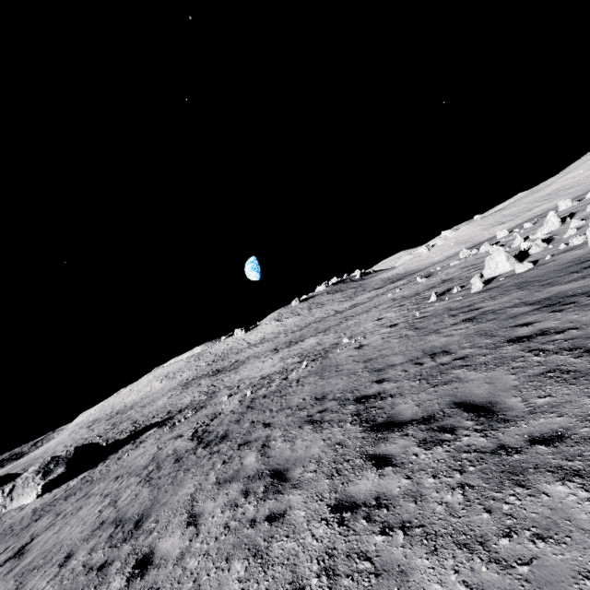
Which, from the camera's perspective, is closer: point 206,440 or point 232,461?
point 232,461

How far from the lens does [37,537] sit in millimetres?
10156

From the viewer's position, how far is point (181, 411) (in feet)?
90.0

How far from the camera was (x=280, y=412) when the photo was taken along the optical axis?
10.8m

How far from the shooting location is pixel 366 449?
555cm

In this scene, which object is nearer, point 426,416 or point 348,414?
point 426,416

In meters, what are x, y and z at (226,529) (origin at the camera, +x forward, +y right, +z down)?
(5.16, -1.20, 4.10)

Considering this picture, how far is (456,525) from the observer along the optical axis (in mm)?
3191

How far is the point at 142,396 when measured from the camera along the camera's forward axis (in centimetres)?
7012

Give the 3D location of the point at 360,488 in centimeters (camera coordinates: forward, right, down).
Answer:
(454, 101, 297)

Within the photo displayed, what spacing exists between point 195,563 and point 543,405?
5876 mm

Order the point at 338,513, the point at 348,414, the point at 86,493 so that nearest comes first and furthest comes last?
the point at 338,513
the point at 348,414
the point at 86,493

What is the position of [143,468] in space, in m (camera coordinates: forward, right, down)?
(12.66, -6.51, 7.46)

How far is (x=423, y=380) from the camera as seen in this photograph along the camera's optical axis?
24.5ft

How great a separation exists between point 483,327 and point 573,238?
32.7 ft

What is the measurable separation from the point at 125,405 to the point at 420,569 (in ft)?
268

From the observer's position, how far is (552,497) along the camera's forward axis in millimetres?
2990

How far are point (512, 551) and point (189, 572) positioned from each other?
14.7 feet

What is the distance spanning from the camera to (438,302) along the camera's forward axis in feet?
57.6

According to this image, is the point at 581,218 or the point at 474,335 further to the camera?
the point at 581,218

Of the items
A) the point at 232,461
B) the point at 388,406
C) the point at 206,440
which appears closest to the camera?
the point at 388,406

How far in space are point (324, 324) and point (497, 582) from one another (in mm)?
39240

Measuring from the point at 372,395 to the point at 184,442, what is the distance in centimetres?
995
